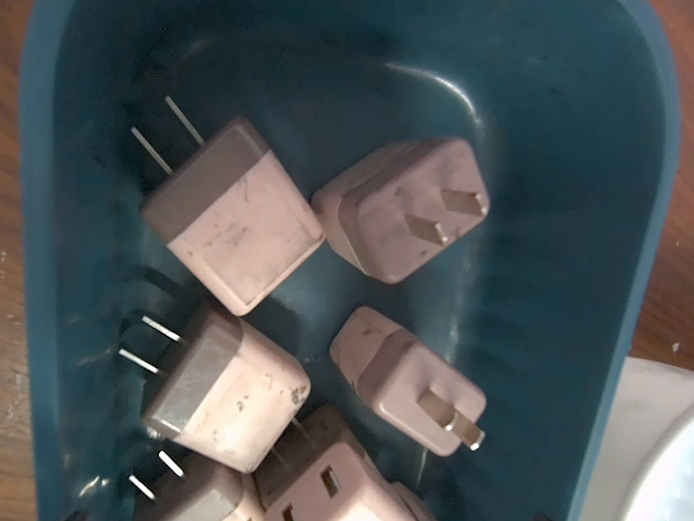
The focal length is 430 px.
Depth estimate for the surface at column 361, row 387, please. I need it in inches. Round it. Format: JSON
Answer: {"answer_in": 6}
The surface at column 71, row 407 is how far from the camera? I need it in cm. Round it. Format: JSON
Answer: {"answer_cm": 9}
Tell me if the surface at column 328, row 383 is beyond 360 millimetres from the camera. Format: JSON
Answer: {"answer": false}
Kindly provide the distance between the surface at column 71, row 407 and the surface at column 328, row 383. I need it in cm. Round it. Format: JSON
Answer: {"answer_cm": 10}
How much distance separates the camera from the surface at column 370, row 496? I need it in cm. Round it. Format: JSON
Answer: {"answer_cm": 13}
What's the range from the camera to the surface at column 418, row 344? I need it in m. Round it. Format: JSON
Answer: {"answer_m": 0.14}
